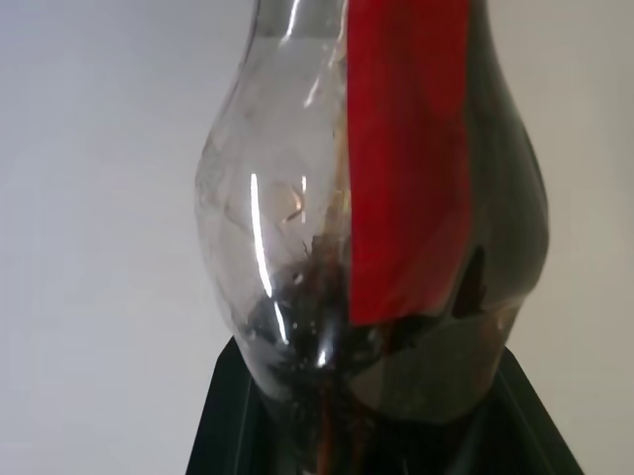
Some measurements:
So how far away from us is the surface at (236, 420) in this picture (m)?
0.062

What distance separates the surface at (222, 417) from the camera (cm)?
6.2

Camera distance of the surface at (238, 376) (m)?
0.065

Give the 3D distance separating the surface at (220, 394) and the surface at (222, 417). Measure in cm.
0.4

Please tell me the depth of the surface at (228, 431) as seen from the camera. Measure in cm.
6.1

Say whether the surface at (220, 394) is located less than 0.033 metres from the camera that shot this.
No

